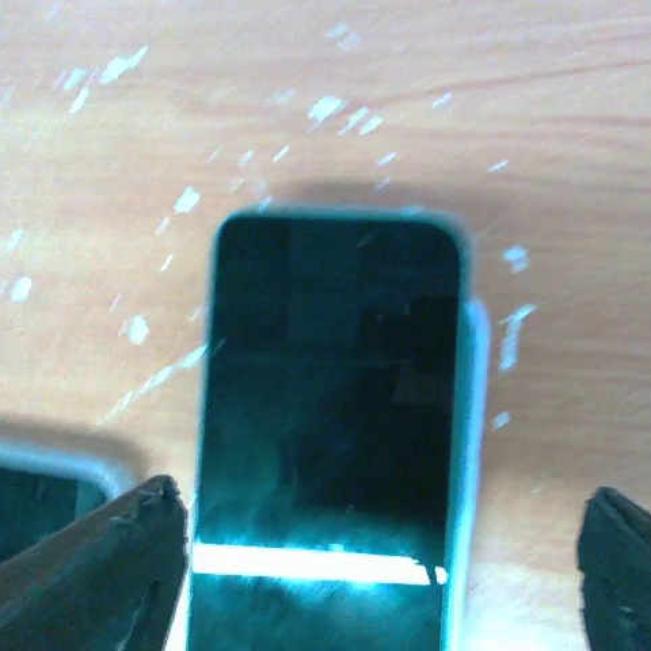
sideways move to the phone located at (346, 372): Left: 1.0cm.
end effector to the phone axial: 4.7cm.
